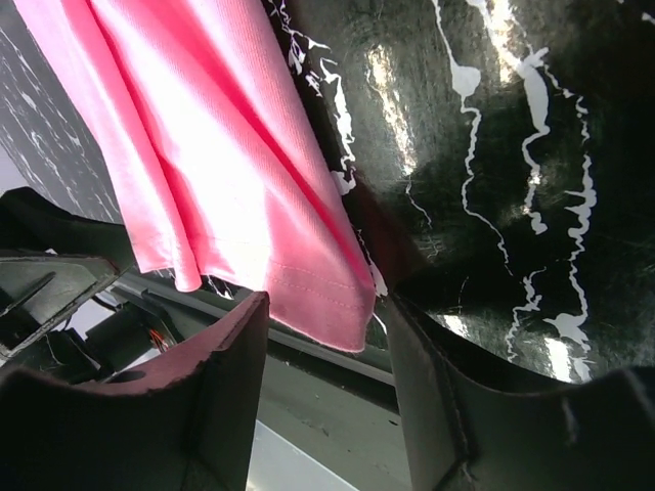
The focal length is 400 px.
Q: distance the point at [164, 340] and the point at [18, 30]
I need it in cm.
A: 32.5cm
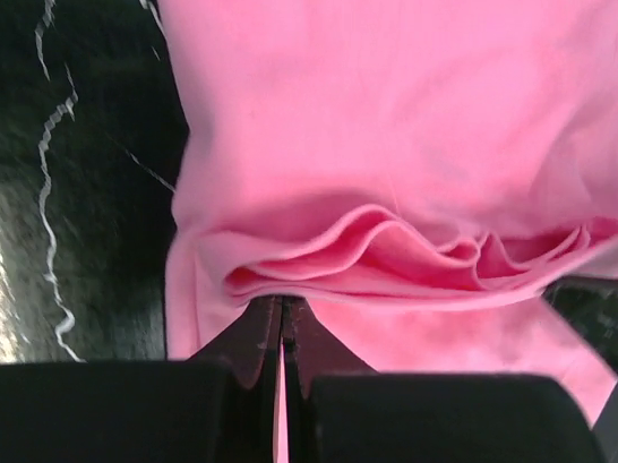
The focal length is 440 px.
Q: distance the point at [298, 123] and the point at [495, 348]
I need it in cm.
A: 13.8cm
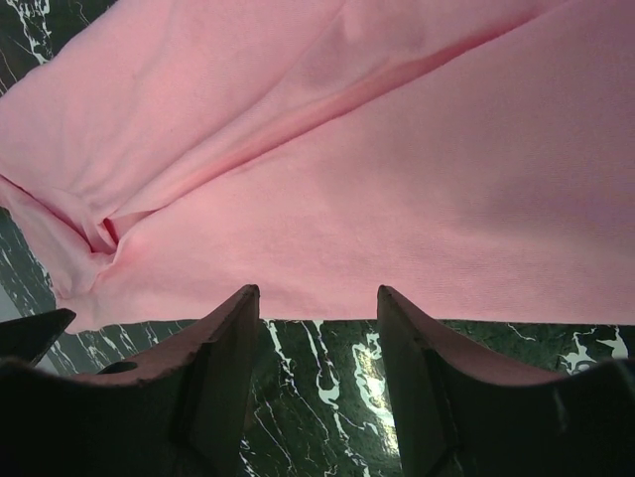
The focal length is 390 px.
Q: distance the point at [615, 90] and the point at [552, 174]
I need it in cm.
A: 3.3cm
